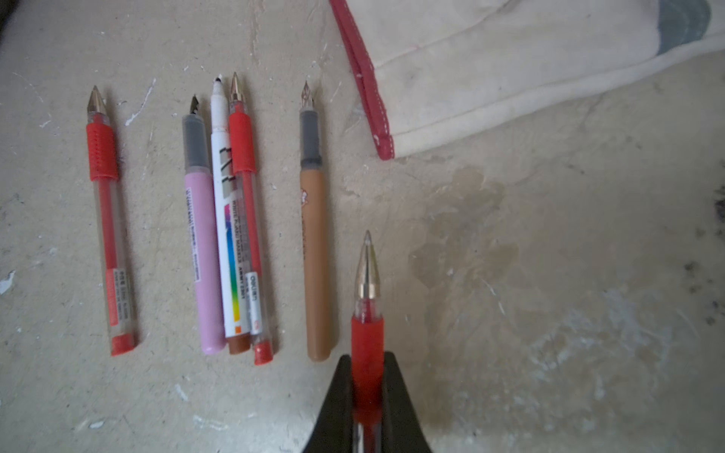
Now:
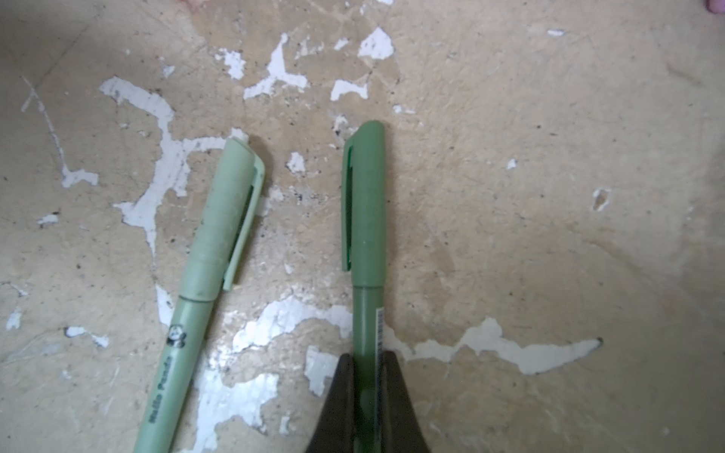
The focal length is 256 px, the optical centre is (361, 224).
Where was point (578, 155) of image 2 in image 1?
out of view
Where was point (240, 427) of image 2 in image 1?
out of view
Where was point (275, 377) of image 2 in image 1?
out of view
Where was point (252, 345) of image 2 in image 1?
out of view
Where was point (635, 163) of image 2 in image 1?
out of view
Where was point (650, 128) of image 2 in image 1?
out of view
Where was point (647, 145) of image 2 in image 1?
out of view
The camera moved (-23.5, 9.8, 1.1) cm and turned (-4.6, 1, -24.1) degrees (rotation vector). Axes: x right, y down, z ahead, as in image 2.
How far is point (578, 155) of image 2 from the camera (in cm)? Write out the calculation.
Same point in image 1: out of view, so can't triangulate
Depth ≈ 10.6 cm
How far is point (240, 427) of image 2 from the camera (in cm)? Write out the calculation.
Same point in image 1: out of view, so can't triangulate
Depth ≈ 9.7 cm
